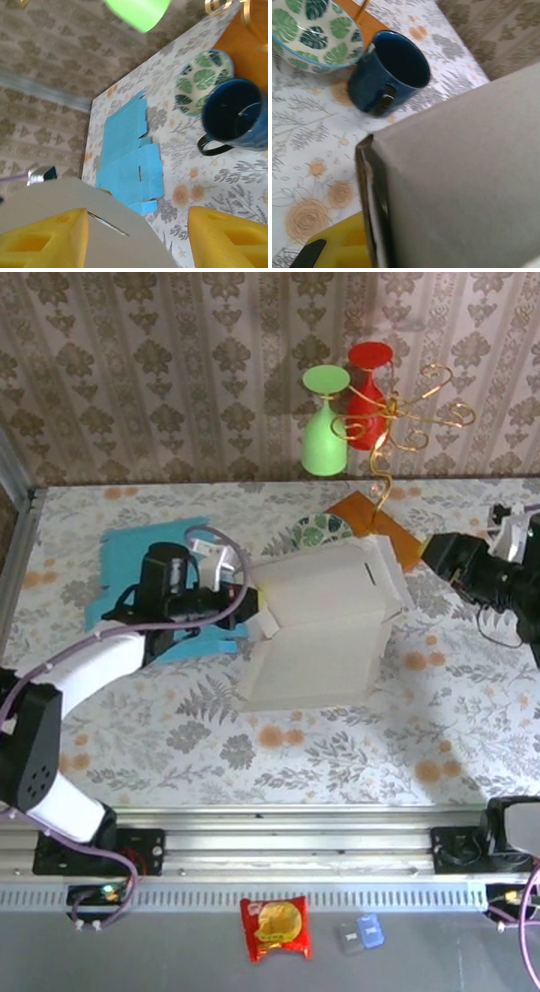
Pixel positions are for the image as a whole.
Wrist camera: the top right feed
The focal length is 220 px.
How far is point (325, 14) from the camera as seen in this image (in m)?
0.287

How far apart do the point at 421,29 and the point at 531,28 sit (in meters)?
0.302

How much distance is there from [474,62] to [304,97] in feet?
1.743

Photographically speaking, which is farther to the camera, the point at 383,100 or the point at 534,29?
the point at 534,29

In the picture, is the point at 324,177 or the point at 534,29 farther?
the point at 534,29

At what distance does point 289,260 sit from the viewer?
183 mm

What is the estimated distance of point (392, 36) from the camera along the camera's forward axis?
0.925ft

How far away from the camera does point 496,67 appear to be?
26.57 inches

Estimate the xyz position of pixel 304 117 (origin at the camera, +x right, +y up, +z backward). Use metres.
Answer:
(-0.119, 0.019, -0.248)

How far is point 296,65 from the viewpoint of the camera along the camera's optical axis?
240 mm

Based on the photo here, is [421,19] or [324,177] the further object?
[421,19]

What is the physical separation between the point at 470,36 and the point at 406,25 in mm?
289

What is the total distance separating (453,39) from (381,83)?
0.454 metres

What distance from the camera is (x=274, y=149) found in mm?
213

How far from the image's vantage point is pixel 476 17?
0.665 m

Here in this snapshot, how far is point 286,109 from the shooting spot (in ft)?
0.783

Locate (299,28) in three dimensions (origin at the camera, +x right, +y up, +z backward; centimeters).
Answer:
(-14.3, 14.2, -28.2)
